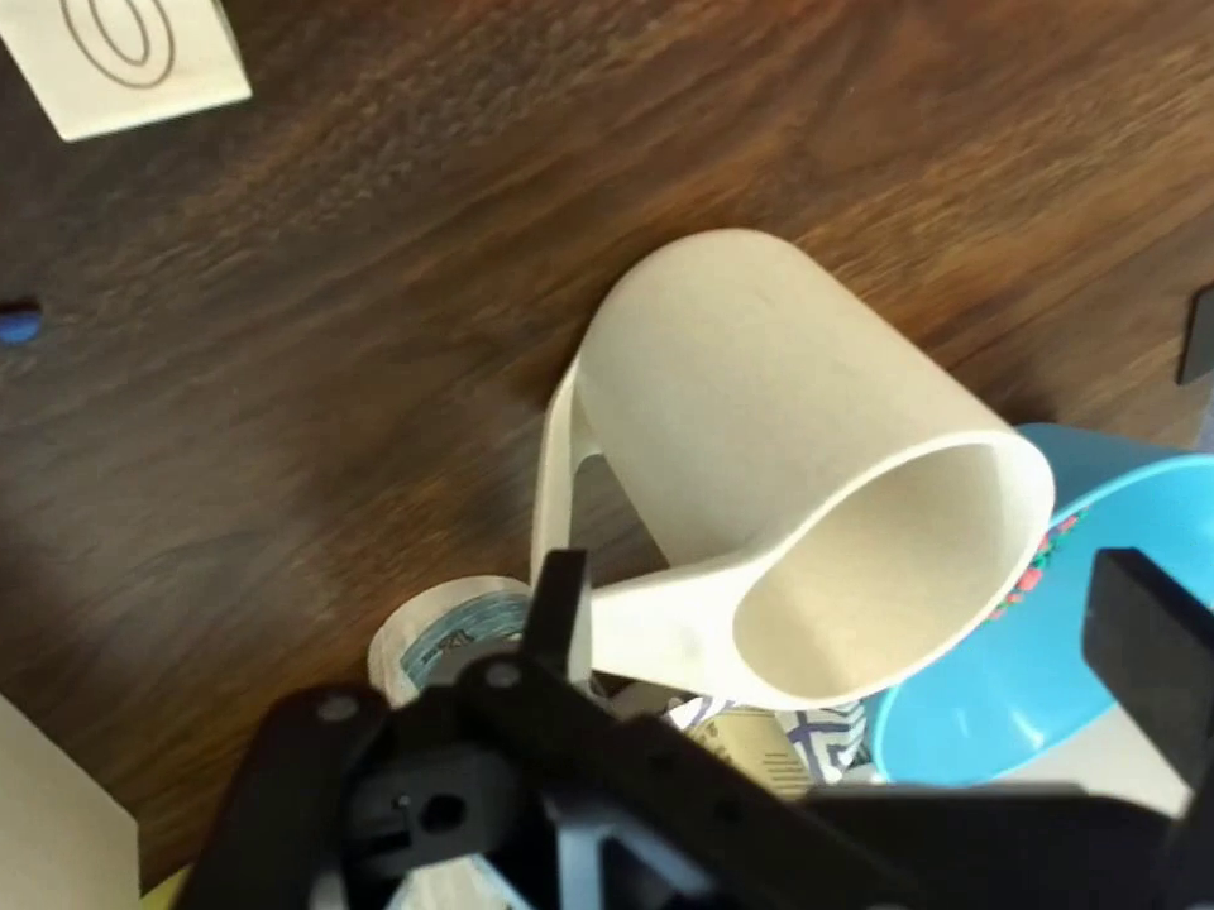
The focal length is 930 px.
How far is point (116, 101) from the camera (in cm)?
15.3
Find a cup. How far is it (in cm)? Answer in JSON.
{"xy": [841, 494], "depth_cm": 18.8}
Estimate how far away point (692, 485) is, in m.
0.214
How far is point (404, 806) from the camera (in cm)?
11.3
